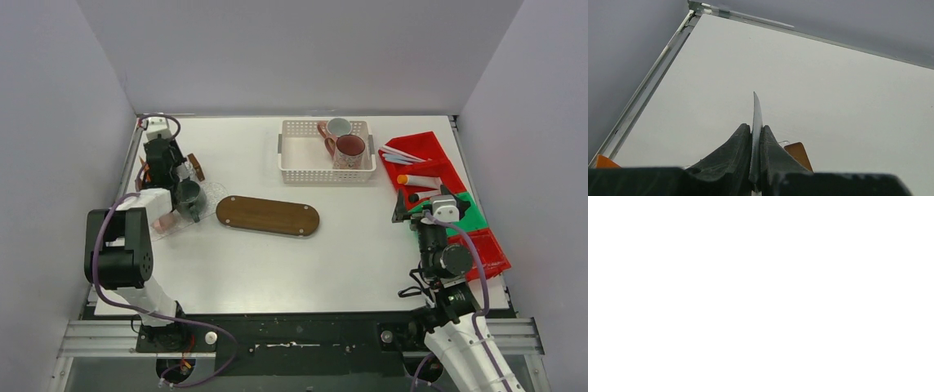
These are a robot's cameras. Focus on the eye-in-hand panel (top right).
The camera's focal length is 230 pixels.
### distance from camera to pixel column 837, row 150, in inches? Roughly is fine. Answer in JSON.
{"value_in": 12}

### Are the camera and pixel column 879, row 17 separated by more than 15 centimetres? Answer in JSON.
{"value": true}

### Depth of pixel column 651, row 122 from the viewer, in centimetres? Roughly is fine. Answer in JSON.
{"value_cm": 31}

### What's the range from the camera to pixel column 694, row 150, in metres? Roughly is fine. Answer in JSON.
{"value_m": 0.29}

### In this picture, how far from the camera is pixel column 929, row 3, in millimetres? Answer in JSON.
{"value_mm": 319}

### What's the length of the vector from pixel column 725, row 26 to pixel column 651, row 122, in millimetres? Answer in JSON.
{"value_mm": 209}

